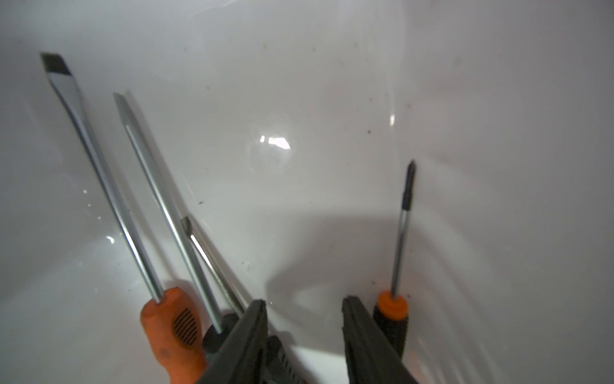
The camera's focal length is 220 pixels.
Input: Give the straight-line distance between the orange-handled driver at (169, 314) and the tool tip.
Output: The gap is 67 mm.
